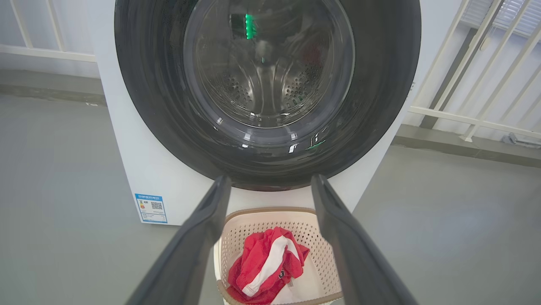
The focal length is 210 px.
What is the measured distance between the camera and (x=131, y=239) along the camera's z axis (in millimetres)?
523

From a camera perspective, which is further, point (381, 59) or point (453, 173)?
point (453, 173)

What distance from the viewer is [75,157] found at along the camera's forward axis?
26.86 inches

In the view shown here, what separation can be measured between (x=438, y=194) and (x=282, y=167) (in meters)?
1.042

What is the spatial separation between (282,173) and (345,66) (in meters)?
0.259

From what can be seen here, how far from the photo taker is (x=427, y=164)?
4.216ft

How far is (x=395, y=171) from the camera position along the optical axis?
1.134 m

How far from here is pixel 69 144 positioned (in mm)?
723

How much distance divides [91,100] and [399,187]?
159.0 centimetres

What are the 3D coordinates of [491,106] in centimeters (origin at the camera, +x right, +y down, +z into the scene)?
(154.5, -39.0, 134.8)

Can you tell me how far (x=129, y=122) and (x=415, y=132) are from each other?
1662 mm

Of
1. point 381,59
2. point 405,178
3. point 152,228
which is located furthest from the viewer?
point 405,178

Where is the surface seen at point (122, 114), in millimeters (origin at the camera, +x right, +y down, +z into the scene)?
(-289, -94, 391)

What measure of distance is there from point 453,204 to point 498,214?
29.9cm

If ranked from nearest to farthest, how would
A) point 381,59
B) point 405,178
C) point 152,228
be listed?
1. point 381,59
2. point 152,228
3. point 405,178

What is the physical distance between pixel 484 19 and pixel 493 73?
0.363 m

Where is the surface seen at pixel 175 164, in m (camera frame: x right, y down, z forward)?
(-0.221, 0.007, 0.472)

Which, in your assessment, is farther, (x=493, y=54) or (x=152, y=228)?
(x=493, y=54)

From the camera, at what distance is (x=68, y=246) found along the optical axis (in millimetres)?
469

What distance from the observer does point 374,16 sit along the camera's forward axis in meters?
0.329

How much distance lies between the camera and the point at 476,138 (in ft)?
4.874

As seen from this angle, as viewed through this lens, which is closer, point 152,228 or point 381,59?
point 381,59

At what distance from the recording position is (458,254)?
75.0 centimetres
